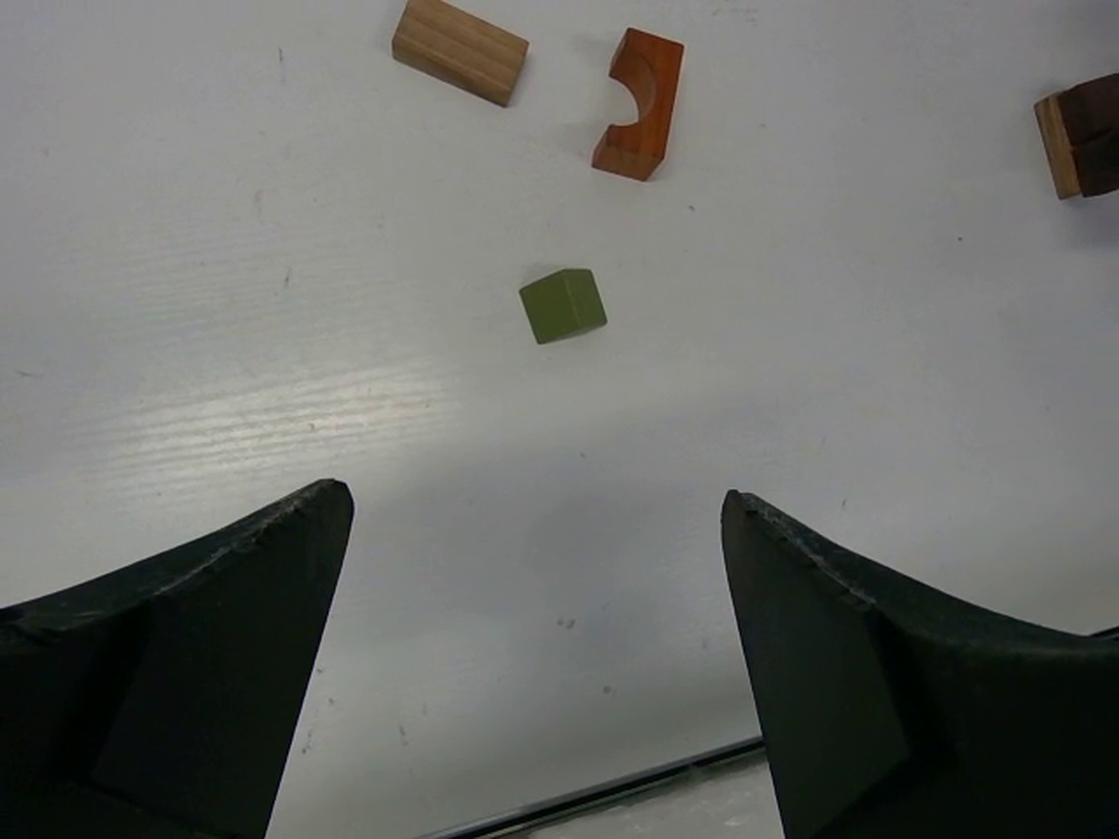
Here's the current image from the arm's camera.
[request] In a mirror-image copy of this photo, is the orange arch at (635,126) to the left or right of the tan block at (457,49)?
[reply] left
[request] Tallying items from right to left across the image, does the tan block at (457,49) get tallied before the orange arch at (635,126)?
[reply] no
